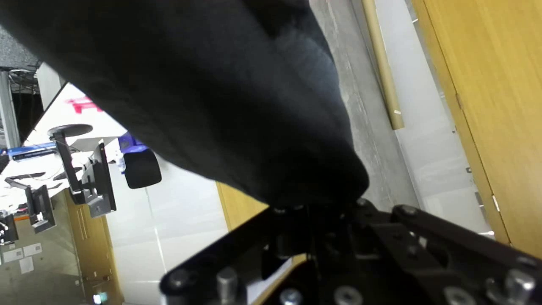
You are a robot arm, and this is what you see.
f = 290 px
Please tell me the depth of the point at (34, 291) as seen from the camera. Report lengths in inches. 226.6 in.
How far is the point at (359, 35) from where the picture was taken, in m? 2.146 m.
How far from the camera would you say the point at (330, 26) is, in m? 1.862 m.
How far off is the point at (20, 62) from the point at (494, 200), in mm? 3392 mm.
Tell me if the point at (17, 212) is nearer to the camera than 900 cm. Yes.
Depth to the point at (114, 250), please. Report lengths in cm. 522.1 cm.
